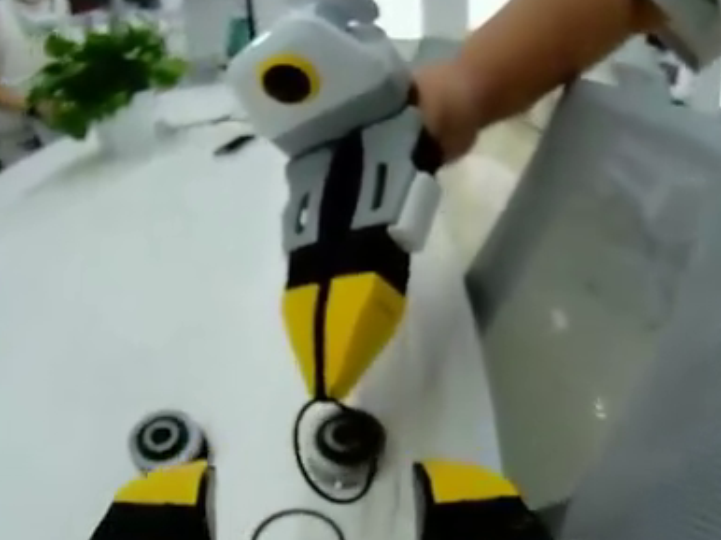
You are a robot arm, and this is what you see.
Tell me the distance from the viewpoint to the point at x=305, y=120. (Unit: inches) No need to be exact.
7
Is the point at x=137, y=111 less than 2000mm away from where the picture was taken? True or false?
True.
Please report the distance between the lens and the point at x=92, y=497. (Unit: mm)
152
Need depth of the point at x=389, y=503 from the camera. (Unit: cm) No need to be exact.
17
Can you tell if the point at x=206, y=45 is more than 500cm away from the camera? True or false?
False.
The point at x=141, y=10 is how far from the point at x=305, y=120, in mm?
4283
